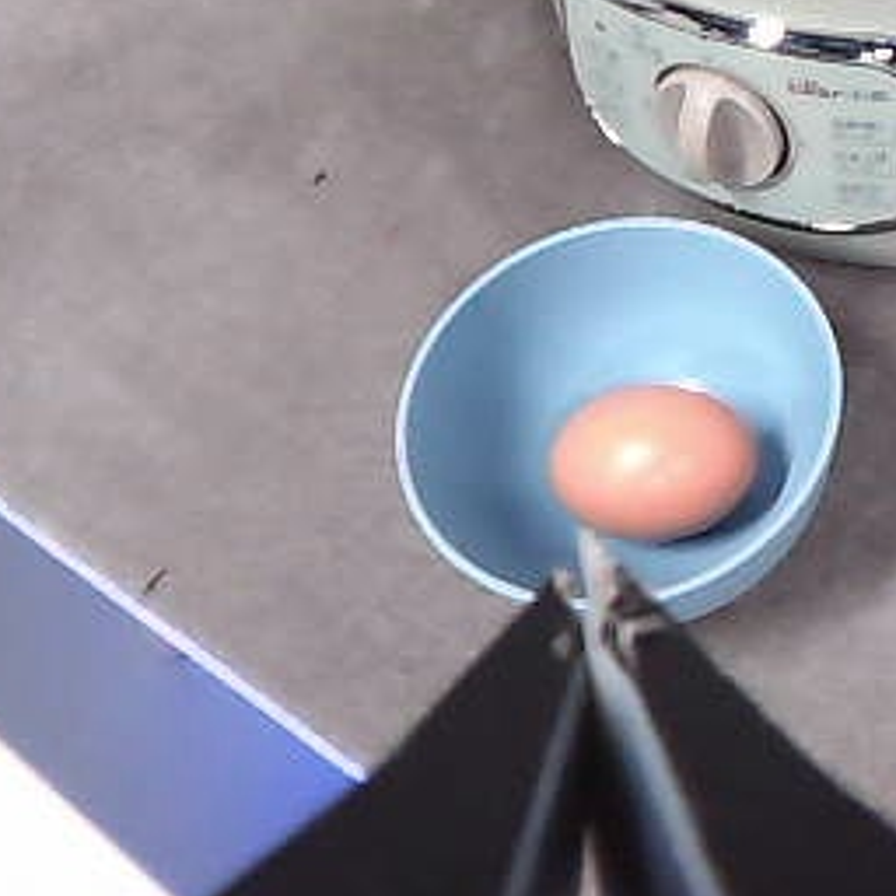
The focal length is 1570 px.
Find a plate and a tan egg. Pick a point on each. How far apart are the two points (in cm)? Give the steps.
Plate: pixel (498, 421), depth ~ 45.0 cm
Tan egg: pixel (656, 463), depth ~ 42.1 cm
Gap across the image ~ 4.5 cm
Depth gap = 45.0 - 42.1 = 2.9 cm
Distance = sqrt(gap across the image**2 + depth gap**2) = sqrt(4.5**2 + 2.9**2) = 5.4 cm
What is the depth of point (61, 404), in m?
0.53
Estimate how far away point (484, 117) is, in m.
0.56
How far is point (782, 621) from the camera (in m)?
0.43
